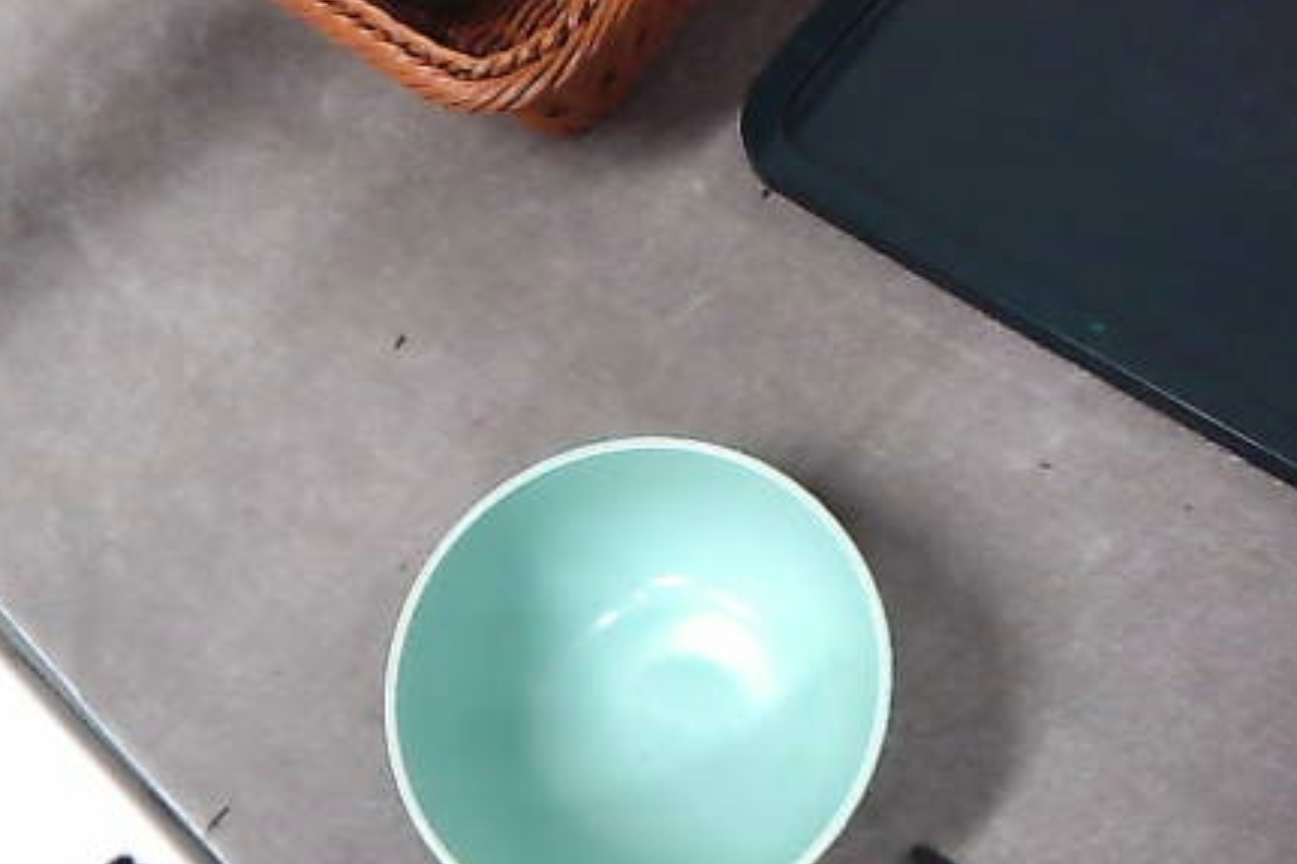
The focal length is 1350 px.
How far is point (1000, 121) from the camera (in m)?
0.387
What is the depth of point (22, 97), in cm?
54.1
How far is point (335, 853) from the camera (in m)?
0.385
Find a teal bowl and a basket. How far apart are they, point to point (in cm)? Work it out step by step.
Teal bowl: at (639, 681), depth ≈ 36.7 cm
Basket: at (567, 34), depth ≈ 37.8 cm
Gap in the image plane ≈ 18.0 cm
Depth gap = 37.8 - 36.7 = 1.1 cm
Total distance = √(gap in the image plane² + depth gap²) = √(18.0² + 1.1²) = 18.0 cm
